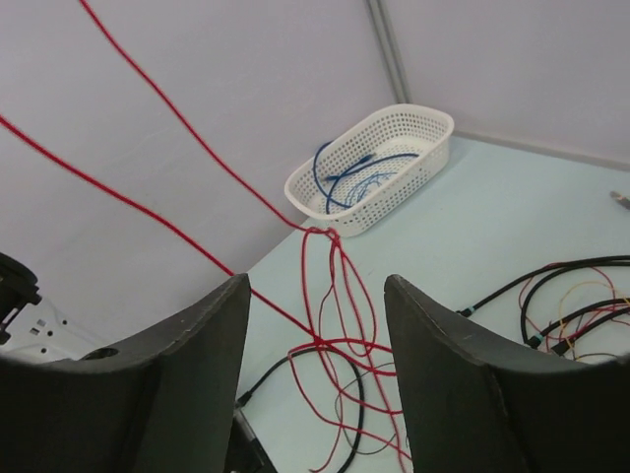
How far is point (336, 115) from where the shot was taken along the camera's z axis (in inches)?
34.65

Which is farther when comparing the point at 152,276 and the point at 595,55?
the point at 152,276

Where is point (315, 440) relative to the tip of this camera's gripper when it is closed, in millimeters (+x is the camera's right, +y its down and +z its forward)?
(-4, 260, 375)

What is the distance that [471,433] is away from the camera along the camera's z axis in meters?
0.066

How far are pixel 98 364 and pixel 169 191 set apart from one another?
0.721 metres

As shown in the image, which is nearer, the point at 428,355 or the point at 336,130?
the point at 428,355

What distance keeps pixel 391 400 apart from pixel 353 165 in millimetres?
566

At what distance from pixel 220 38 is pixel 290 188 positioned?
0.316 m

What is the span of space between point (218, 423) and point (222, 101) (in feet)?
2.332

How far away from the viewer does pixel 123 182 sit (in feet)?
2.235

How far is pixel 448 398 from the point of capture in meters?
0.076

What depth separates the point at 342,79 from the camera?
33.51 inches

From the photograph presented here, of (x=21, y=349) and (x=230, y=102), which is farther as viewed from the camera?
(x=230, y=102)

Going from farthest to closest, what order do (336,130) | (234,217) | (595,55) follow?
(336,130)
(234,217)
(595,55)

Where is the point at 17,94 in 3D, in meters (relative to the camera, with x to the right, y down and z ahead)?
(-0.441, -0.211, 0.556)

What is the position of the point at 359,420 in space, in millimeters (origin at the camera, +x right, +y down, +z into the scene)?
(55, 246, 519)

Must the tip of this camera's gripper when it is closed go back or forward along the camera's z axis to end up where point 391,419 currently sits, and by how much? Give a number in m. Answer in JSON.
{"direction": "forward", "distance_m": 0.355}

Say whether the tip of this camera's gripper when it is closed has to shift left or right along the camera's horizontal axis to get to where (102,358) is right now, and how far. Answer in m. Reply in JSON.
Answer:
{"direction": "left", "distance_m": 0.039}

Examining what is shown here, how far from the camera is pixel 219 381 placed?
10.4 cm

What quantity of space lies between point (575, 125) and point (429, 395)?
748 mm

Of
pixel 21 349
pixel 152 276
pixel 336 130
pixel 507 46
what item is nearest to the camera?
pixel 21 349

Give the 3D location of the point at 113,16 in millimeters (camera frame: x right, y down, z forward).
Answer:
(-316, -341, 583)

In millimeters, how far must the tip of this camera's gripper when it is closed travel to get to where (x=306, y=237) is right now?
668

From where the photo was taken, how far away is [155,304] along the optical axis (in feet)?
2.644

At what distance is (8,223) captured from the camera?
609mm

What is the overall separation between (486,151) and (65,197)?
0.794m

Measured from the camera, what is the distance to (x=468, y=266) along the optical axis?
2.024ft
